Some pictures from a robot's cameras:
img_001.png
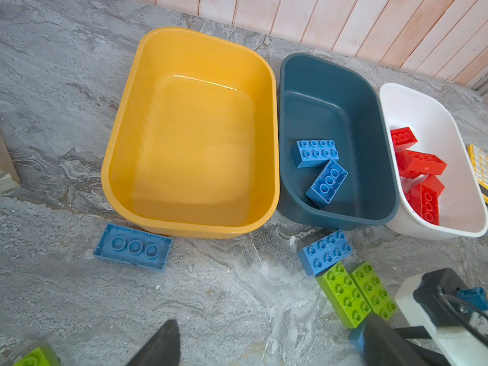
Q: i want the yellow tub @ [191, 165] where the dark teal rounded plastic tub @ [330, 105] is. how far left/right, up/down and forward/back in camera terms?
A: Right 7.9 inches, then up 4.3 inches, then forward 5.0 inches
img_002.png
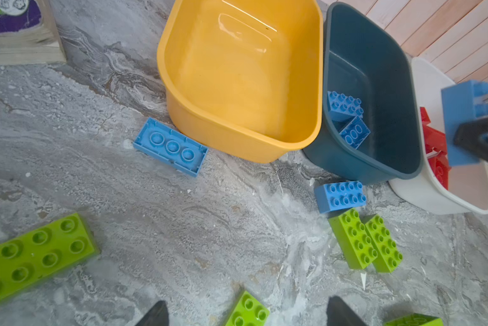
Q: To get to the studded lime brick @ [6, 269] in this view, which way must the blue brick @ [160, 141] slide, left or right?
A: Left
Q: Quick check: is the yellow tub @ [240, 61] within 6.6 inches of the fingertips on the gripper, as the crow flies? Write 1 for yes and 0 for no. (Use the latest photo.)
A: 0
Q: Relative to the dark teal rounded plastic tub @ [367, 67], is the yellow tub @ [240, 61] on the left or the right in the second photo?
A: Left
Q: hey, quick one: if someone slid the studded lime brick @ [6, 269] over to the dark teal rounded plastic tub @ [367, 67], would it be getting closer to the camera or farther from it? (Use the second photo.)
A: Farther
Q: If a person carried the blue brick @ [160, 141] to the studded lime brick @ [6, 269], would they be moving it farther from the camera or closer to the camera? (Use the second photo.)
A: Closer
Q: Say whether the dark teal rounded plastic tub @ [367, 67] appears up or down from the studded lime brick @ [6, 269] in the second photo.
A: Up
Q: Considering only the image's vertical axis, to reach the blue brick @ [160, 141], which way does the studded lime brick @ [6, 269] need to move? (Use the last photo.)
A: Up
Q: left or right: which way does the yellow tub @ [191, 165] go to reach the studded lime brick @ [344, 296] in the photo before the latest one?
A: Right
